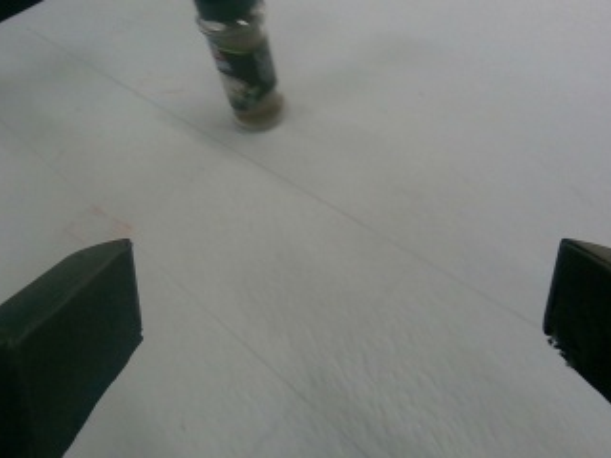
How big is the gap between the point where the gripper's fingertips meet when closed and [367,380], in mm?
99

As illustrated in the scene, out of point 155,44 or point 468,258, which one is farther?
point 155,44

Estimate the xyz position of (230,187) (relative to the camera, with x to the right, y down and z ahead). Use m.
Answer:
(-0.049, -0.027, 0.270)

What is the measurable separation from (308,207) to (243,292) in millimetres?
65

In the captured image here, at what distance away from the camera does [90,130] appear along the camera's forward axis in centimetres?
32.9

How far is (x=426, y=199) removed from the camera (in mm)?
242

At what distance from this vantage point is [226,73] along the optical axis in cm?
26.1

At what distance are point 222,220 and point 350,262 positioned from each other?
0.084m

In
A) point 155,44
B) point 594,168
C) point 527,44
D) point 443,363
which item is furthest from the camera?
point 155,44

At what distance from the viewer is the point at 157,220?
10.35 inches

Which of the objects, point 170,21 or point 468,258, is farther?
point 170,21

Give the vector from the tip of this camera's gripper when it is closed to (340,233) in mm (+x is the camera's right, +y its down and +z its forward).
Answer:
(12, -6, 124)

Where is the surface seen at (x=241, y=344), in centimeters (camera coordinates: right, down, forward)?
(-3.2, 5.8, 20.7)

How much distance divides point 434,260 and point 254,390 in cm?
11.2

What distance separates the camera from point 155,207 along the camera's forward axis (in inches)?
10.62

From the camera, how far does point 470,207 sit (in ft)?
0.771

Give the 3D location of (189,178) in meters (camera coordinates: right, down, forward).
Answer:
(-0.078, -0.034, 0.281)

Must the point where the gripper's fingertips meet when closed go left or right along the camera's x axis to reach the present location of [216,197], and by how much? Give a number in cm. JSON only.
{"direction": "left", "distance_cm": 6.5}

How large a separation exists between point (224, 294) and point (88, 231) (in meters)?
0.110

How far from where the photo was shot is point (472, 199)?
0.238 meters

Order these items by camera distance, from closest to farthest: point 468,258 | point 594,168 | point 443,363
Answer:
point 443,363 → point 468,258 → point 594,168

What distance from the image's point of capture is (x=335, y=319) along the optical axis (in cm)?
20.7

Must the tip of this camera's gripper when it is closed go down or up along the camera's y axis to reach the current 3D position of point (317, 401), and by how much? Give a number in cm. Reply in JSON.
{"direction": "down", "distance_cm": 6.9}

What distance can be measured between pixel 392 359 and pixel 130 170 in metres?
0.219

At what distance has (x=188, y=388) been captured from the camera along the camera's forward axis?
0.649ft

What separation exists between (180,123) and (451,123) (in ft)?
0.649
